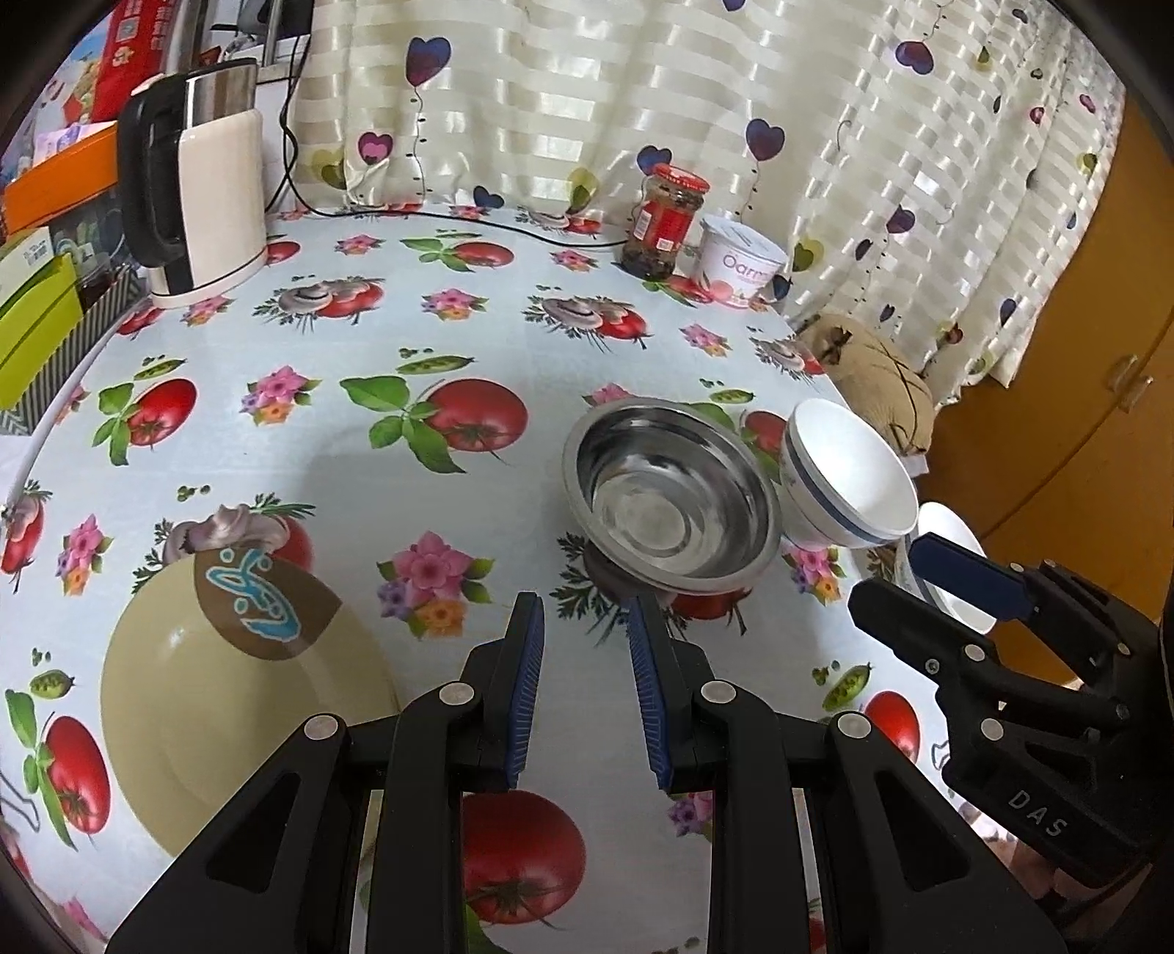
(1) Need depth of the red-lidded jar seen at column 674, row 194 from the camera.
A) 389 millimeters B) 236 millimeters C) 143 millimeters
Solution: A)
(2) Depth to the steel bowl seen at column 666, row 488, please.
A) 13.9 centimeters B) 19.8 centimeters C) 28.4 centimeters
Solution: C)
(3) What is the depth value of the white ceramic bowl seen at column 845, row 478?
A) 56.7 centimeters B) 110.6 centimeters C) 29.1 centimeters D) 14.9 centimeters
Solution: C)
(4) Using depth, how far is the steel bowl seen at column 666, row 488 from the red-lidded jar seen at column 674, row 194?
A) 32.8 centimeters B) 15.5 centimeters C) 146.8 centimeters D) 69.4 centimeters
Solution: A)
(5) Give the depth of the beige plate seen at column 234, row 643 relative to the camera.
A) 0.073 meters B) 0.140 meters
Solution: B)
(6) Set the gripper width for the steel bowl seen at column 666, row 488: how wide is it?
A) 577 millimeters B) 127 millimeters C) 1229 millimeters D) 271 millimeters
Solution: B)
